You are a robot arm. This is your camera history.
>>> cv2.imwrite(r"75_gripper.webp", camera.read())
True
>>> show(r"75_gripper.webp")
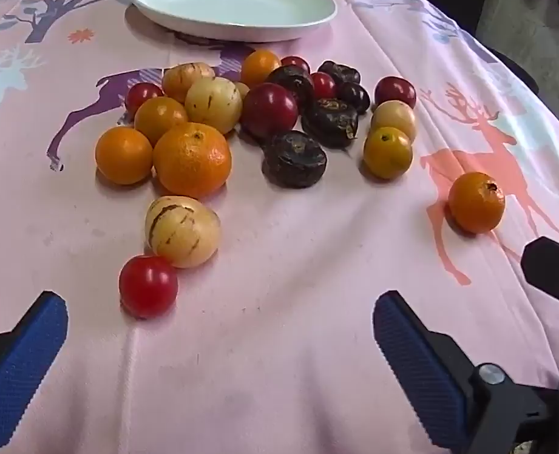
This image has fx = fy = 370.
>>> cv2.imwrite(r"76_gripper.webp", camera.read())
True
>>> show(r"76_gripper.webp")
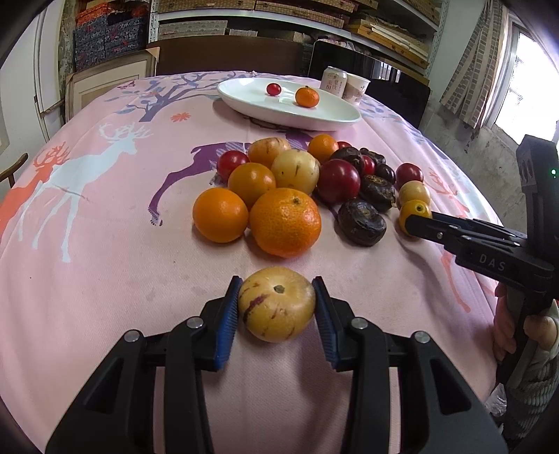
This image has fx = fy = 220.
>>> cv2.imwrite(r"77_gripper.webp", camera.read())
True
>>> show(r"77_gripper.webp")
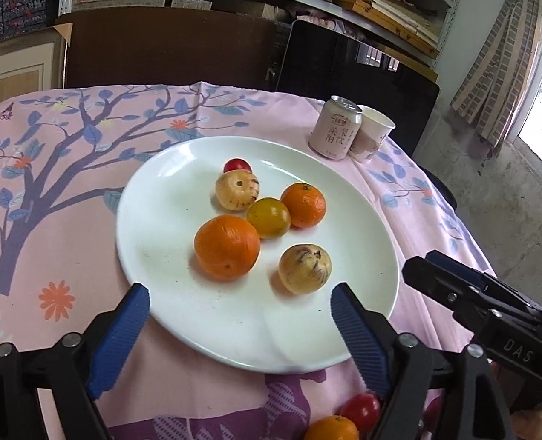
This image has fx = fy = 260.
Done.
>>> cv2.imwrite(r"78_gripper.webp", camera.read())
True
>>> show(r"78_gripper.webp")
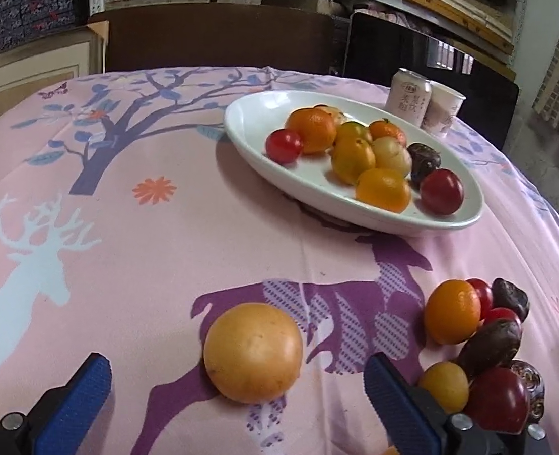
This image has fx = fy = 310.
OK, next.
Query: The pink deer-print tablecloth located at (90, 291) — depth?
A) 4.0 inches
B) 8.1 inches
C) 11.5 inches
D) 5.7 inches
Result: D
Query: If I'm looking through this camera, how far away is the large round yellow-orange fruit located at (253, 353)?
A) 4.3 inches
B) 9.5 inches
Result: A
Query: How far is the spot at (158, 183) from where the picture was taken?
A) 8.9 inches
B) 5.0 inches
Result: A
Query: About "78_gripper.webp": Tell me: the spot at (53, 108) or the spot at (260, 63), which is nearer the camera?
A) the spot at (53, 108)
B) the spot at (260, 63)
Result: A
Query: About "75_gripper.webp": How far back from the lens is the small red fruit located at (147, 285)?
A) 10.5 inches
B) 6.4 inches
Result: B
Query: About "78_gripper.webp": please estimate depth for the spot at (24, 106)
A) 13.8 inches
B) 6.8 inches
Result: A
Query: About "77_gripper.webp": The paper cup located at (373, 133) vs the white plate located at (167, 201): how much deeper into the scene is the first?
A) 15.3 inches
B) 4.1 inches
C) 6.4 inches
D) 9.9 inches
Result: C
